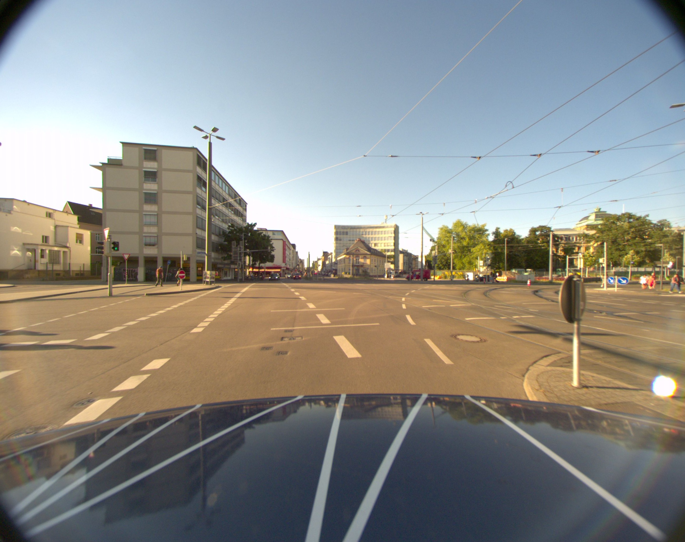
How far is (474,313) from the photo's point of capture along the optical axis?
9578mm

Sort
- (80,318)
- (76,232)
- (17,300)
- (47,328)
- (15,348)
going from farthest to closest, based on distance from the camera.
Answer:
(76,232) > (17,300) > (80,318) > (47,328) > (15,348)

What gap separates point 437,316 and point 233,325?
23.6 ft

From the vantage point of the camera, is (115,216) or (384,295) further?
(115,216)

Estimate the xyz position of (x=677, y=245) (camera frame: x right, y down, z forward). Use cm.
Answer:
(10674, -882, 7688)

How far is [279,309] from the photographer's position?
10408mm

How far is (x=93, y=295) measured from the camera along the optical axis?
14933 millimetres

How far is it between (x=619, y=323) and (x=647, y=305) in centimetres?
912

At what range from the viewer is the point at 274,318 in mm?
8570

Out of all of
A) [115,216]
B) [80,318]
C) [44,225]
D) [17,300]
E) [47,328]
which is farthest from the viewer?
[44,225]

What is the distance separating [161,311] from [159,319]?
6.38 feet

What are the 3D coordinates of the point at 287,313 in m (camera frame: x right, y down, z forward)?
(-2.25, 1.58, 9.53)

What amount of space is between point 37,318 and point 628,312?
23174mm

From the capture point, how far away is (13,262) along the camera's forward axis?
110ft

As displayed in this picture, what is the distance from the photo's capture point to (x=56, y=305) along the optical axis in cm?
1156

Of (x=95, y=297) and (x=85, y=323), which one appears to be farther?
(x=95, y=297)

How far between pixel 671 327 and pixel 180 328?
49.0ft

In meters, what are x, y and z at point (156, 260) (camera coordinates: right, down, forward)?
(-28.82, -1.99, 36.93)

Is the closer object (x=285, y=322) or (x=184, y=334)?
(x=184, y=334)

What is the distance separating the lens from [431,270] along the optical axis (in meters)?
53.1

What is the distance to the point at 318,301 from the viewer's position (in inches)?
517

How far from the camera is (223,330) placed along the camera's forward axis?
6.83 meters

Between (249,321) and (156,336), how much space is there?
243cm
